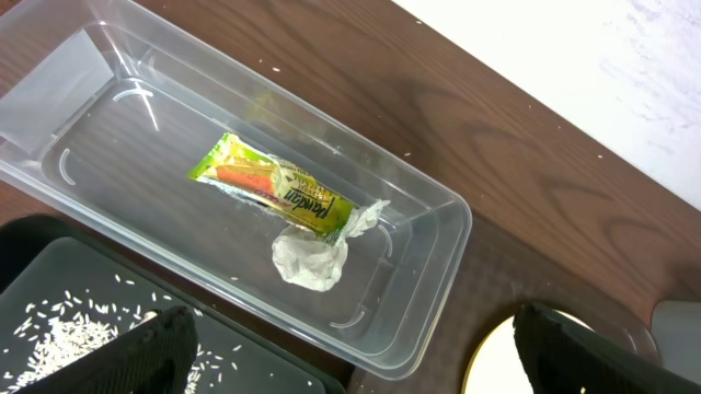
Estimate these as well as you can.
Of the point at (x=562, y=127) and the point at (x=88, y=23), the point at (x=88, y=23) is higher.
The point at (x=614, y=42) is 106mm above the table.
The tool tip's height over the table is 222mm.
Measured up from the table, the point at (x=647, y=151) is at 26mm.
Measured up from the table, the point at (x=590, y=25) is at 105mm.
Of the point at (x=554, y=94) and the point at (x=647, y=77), the point at (x=554, y=94) is lower.
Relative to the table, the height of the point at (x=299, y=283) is 16mm.
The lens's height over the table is 320mm.
